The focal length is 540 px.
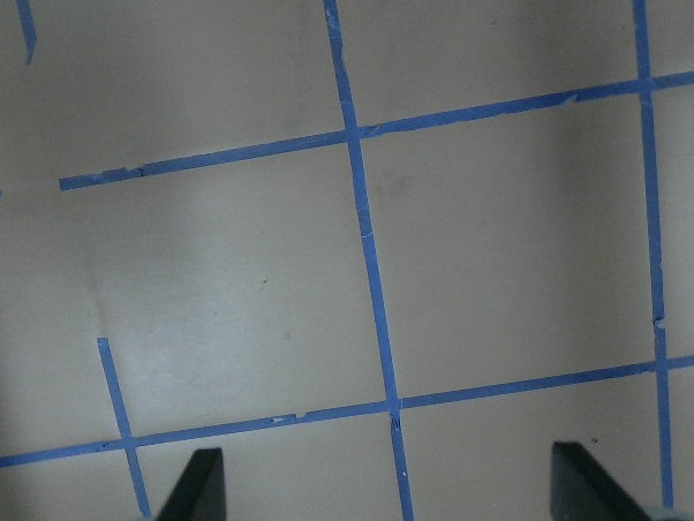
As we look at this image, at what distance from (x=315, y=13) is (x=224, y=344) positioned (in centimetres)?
28.7

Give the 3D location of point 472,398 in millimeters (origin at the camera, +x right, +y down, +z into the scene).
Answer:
(112, 124, 481)

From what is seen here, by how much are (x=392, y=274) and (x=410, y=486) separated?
0.665ft

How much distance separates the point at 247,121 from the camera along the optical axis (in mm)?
440

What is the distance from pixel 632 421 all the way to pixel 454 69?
0.348 m

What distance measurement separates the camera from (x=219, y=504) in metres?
0.140

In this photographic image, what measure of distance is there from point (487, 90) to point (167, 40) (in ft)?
0.852

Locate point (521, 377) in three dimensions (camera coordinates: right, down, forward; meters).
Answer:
(0.155, 0.104, 0.478)

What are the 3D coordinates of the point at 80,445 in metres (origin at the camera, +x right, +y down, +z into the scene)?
(-0.248, 0.172, 0.494)

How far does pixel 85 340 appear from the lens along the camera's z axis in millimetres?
476

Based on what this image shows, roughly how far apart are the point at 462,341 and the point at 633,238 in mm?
168

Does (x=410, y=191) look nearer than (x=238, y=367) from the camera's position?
Yes

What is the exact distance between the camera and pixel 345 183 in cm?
44.9

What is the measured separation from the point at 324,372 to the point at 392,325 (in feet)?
0.244

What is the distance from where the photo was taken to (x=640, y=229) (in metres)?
0.453

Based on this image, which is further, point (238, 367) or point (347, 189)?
point (238, 367)

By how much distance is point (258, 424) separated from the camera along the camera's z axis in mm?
488

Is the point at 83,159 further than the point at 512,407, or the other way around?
the point at 512,407

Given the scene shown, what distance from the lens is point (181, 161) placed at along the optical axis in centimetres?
44.7

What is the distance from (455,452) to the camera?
49.1 cm

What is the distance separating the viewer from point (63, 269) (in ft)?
1.523
